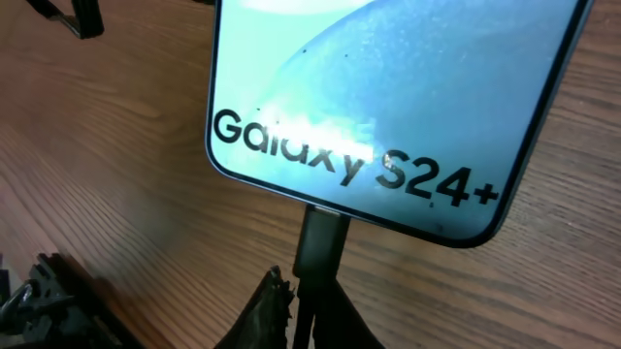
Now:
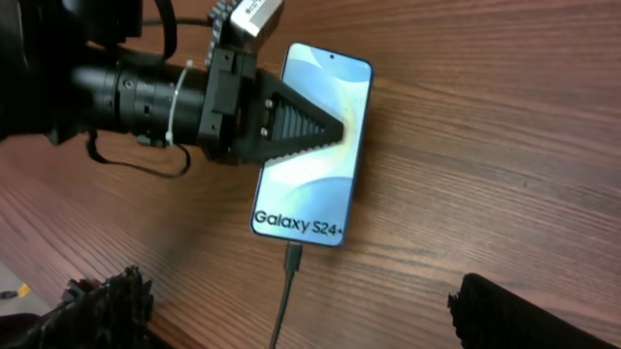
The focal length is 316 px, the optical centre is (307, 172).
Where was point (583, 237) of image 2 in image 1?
out of view
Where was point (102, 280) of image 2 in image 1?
[78, 259]
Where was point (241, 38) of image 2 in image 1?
moved
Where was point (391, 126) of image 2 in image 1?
hidden
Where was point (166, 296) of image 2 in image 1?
[148, 289]
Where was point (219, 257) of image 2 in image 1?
[216, 250]
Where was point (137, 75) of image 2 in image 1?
moved
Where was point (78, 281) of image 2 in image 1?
[49, 256]
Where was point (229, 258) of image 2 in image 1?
[228, 254]
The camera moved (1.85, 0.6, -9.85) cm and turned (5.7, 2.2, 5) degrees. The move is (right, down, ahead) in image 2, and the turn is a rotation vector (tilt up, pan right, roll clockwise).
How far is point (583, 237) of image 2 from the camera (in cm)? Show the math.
Match in image 1: out of view, so can't triangulate
Depth by eye ≈ 24.5 cm
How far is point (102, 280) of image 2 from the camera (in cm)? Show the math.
Match in image 1: (78, 259)
Lens distortion: small
Corrected for the turn = (78, 259) rotated by (-5.7, -2.2, -5) degrees = (60, 319)
Disparity in x = 60 − 102 = -42 px
Pixels from centre = 60 − 307 = -247 px
Depth = (focal length × move right − pixels from centre × move ahead) ÷ disparity = (316 × 1.85 − (-247) × (-9.85)) ÷ (-42) = (584.6 − 2432.95) ÷ (-42) = -1848.35 ÷ (-42) = 44.0 cm
